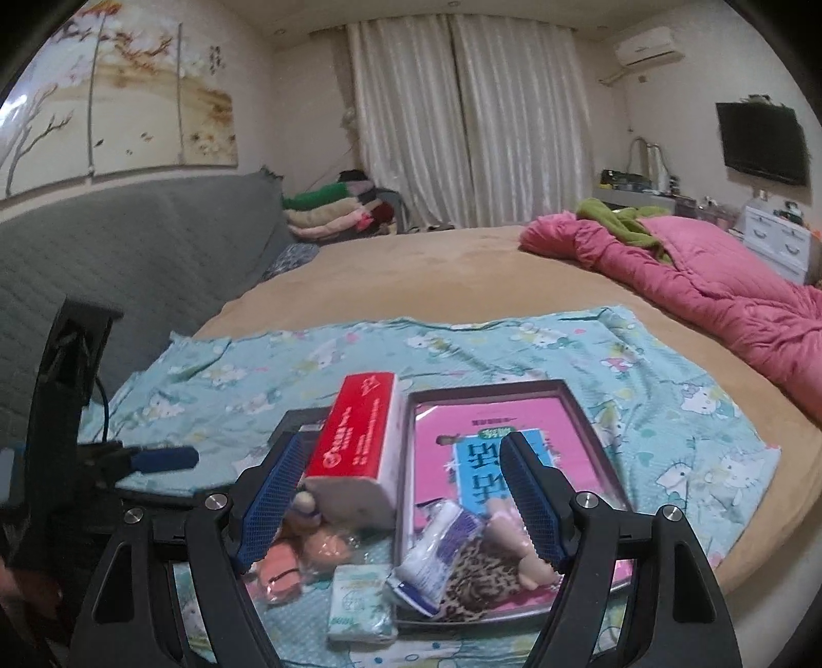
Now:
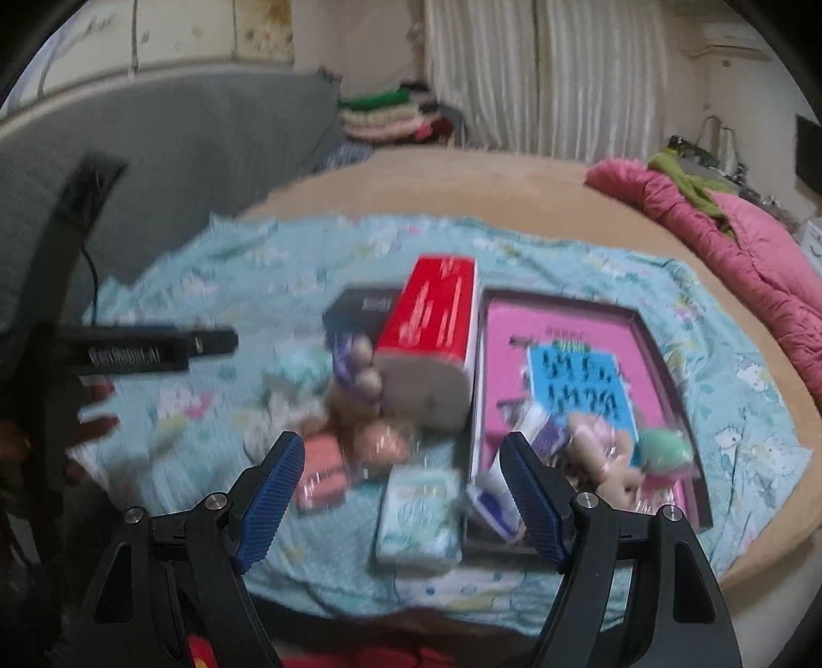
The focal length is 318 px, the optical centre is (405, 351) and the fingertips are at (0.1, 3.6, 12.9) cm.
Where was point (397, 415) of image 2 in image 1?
[334, 524]
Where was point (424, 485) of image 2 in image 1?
[361, 578]
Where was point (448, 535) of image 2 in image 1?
[382, 616]
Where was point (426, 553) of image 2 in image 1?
[365, 631]
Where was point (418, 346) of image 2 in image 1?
[339, 467]
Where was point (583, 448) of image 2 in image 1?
[502, 530]
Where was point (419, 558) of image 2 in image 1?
[360, 635]
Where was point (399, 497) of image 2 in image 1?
[342, 589]
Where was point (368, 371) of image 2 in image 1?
[301, 493]
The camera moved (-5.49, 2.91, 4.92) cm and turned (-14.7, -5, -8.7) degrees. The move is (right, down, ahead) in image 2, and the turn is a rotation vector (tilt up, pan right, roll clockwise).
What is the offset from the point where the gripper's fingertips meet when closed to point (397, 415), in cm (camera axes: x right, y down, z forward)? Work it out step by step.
Same point in image 1: (334, 524)
Lens distortion: too large to triangulate
Estimated depth: about 26.8 cm
Right of the camera = (x - centre x) * depth / focal length = (397 - 405) * 26.8 / 318 = -0.7 cm
Down from the camera = (y - centre y) * depth / focal length = (415 - 351) * 26.8 / 318 = 5.4 cm
From the fingertips = (right, down, depth) - fingertips = (-0.7, 5.4, 26.8) - (0.1, 3.6, 12.9) = (-0.8, 1.8, 13.9) cm
Between the fingers? no
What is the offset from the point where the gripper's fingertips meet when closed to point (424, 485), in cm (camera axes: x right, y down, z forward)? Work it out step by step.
Same point in image 1: (361, 578)
Lens distortion: too large to triangulate
Estimated depth: about 21.8 cm
Right of the camera: about 1.4 cm
Down from the camera: about 9.8 cm
From the fingertips = (right, down, depth) - fingertips = (1.4, 9.8, 21.8) - (0.1, 3.6, 12.9) = (1.3, 6.2, 8.9) cm
Between the fingers? no
